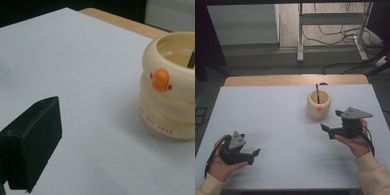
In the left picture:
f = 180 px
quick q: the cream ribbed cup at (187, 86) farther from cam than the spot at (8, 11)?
No

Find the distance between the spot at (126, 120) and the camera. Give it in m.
0.238

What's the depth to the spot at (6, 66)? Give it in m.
0.363

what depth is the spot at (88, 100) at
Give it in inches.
10.8

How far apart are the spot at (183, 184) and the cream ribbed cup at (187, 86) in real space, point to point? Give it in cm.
10.3

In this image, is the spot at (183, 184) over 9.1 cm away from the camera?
Yes

